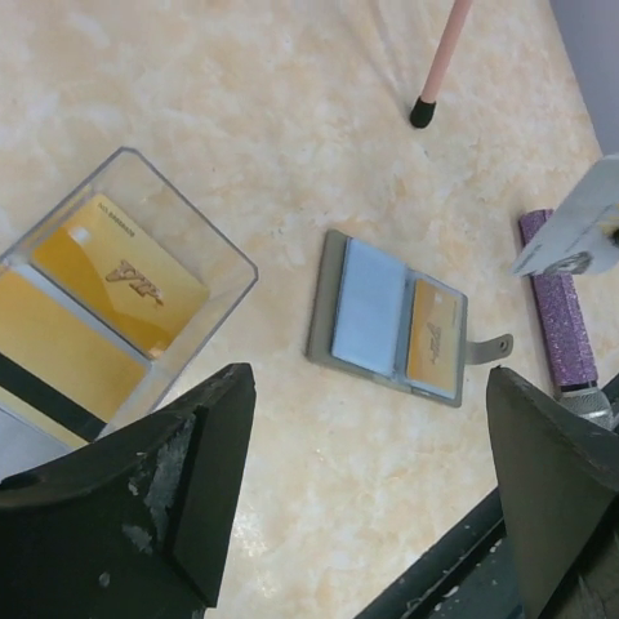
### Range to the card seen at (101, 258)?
307 millimetres

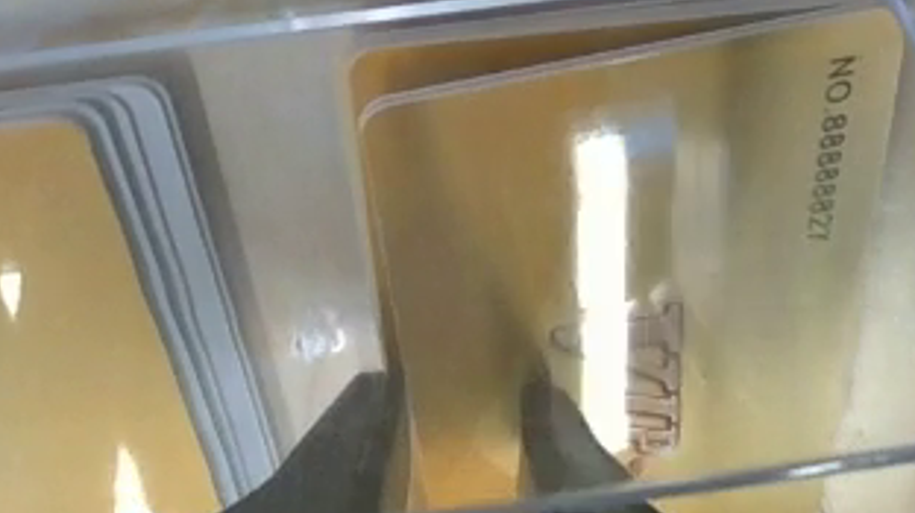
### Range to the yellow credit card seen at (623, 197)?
134 millimetres

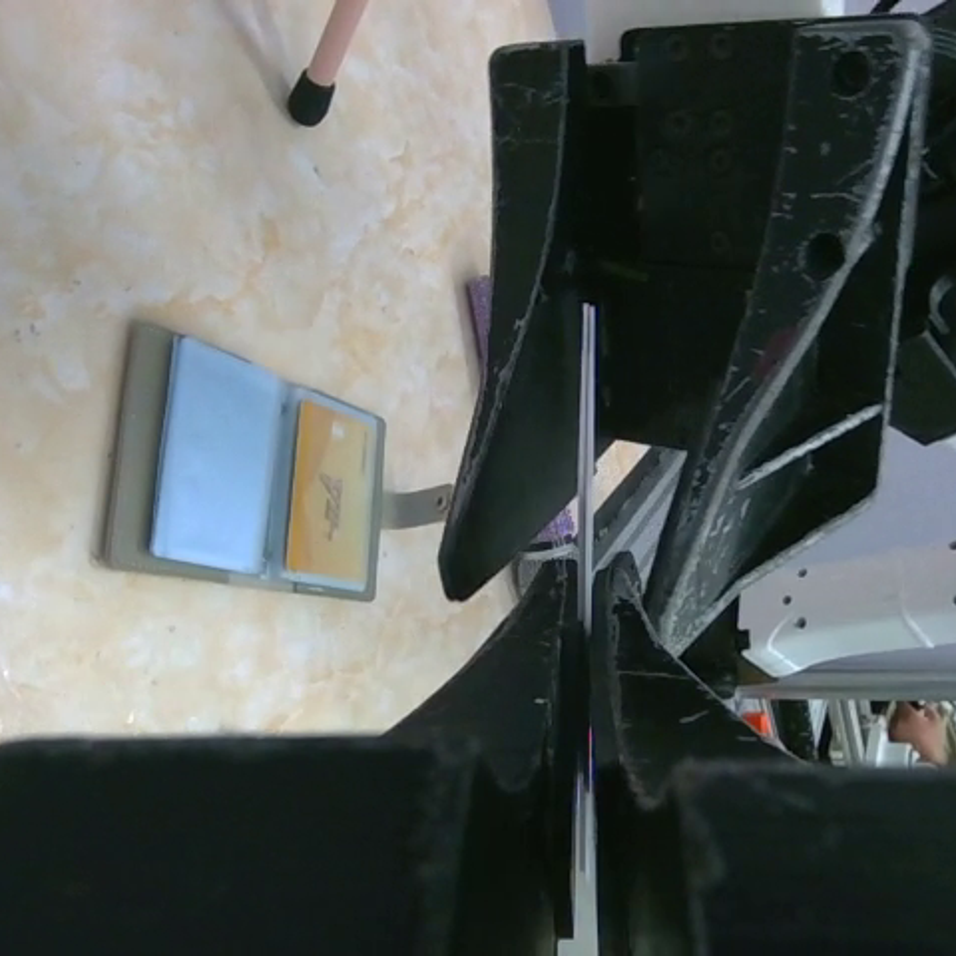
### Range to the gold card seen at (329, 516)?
436 millimetres

